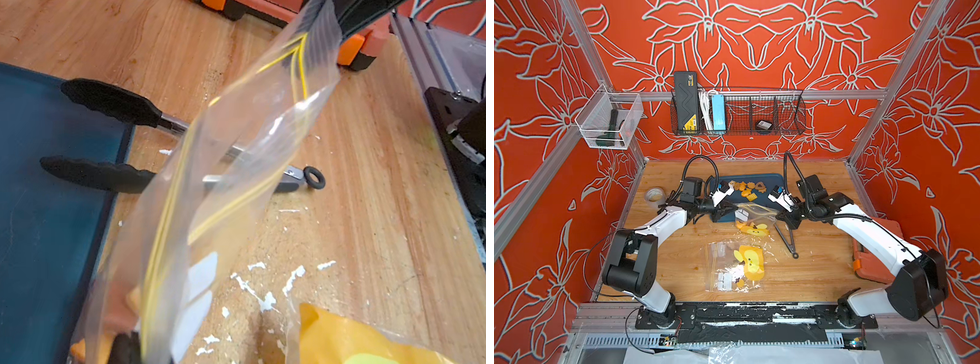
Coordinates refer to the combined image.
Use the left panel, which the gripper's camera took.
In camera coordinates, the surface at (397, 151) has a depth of 47 cm.
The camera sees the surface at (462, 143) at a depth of 50 cm.
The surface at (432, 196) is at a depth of 45 cm.
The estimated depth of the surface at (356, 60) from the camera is 54 cm.
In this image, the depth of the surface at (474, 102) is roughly 59 cm.
